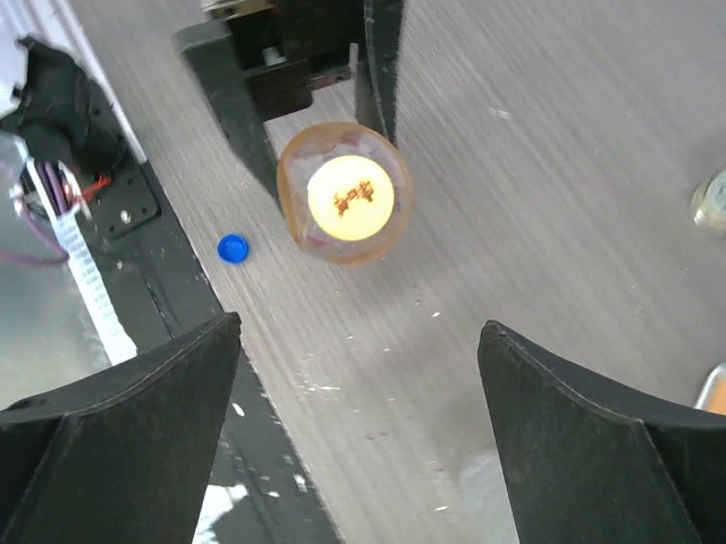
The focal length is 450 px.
If the two objects were actually the same size, which would look smaller in the image, the yellow cap at (352, 197) or the blue cap at (233, 249)?
The blue cap.
Sweeping your eyes across this photo in one direction, from which side, right or left, should you start so that the yellow cap at (352, 197) is seen before the blue cap at (233, 249)?
Right.
Before grasping, the arm should get the blue cap at (233, 249) into the image centre. Should the camera yaw left or right?
Left.
